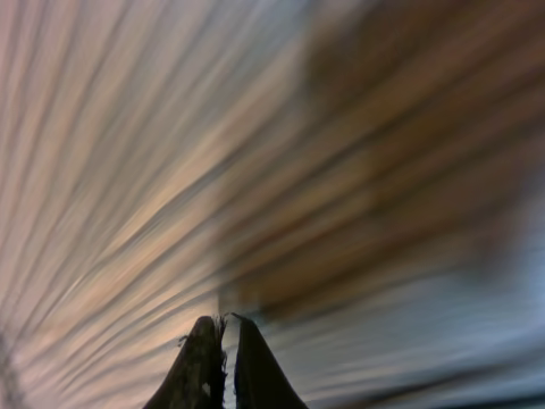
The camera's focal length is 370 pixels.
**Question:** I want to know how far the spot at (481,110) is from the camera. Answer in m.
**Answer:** 0.064m

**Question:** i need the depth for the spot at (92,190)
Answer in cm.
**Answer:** 10.2cm

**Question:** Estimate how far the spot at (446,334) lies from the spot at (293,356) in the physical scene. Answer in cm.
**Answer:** 4.0cm

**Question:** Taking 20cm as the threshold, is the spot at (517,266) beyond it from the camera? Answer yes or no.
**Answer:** no

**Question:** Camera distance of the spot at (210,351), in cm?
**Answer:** 7.2cm

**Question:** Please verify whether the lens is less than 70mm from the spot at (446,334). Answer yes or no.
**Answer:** no

